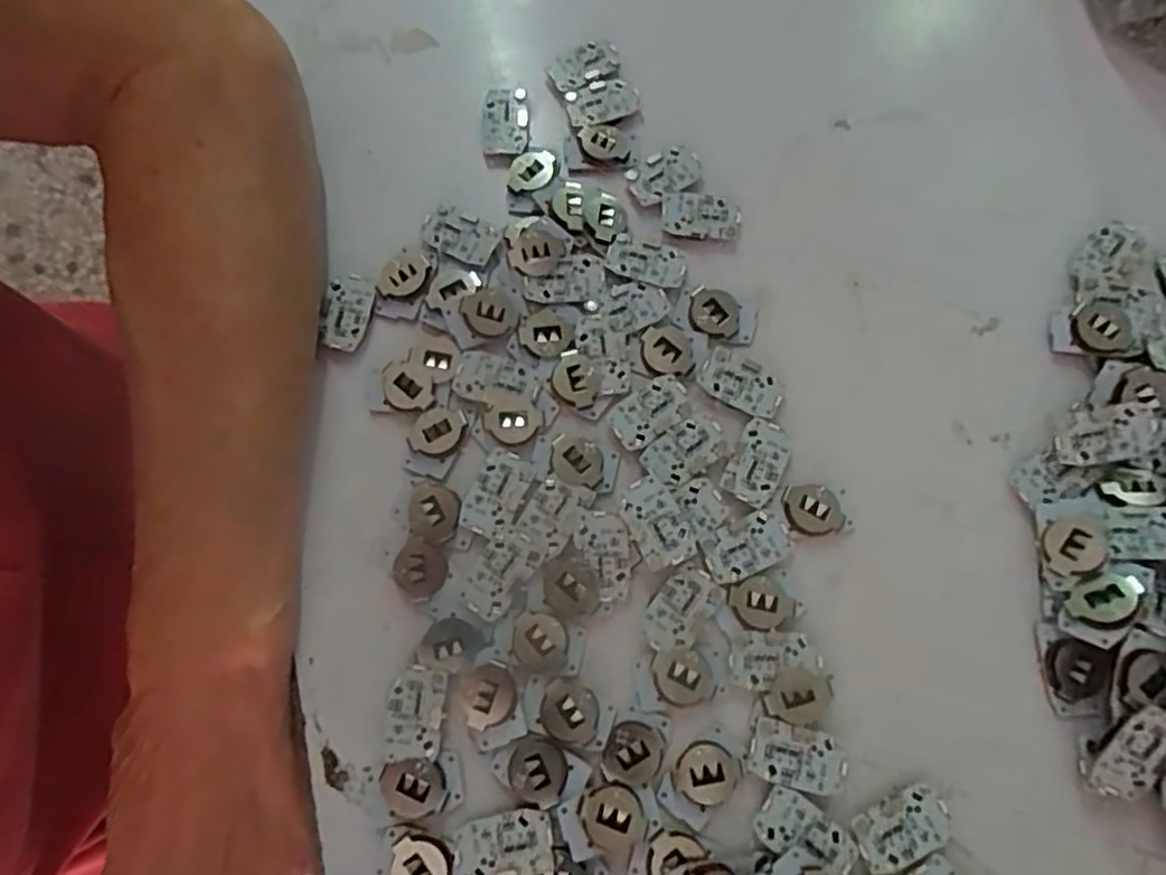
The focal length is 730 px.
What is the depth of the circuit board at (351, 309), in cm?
26.9
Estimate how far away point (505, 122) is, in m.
0.288
